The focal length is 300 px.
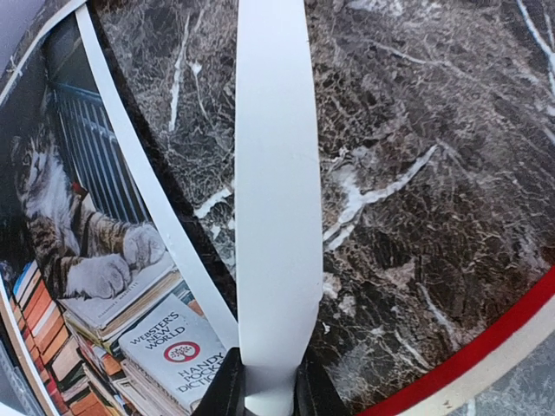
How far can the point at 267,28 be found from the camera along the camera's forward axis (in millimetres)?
89

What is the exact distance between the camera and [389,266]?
0.127m

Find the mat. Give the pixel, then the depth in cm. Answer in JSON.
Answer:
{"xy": [381, 260], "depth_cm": 12.9}

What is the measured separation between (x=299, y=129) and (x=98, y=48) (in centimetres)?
21.2

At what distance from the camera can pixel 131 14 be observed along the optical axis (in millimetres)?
189

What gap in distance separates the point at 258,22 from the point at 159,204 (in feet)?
0.365

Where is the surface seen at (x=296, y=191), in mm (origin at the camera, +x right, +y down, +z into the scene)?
(7, -5, 84)

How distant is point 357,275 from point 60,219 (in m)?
0.221

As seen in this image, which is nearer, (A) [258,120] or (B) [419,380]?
(A) [258,120]

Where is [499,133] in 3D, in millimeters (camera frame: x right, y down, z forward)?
(111, -36, 110)

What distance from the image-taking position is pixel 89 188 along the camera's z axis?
0.184 meters

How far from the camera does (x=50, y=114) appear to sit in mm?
211

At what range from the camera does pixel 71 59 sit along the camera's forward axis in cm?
20.5

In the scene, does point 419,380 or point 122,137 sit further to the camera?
point 122,137

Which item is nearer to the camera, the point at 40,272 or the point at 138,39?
the point at 138,39

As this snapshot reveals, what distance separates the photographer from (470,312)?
11.3 centimetres

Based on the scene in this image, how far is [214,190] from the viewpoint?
15.7 cm

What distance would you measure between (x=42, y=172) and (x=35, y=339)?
6.73 inches
